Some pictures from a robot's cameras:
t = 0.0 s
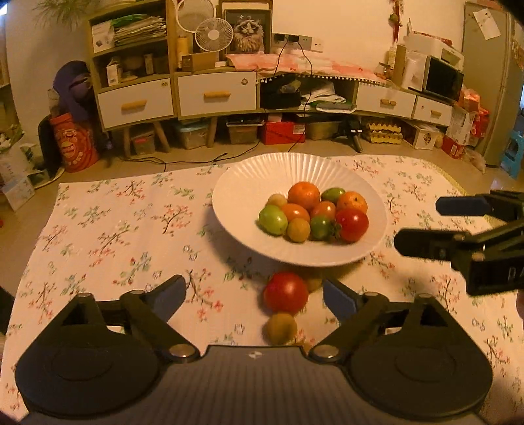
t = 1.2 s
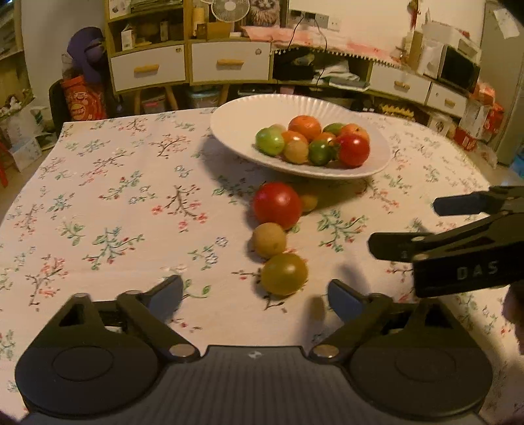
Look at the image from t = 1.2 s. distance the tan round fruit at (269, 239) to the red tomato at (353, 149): 124 millimeters
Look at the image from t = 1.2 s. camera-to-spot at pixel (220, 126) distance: 248 millimeters
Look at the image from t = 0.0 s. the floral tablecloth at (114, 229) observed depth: 285 millimeters
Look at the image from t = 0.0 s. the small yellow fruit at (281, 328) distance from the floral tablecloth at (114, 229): 242 millimeters
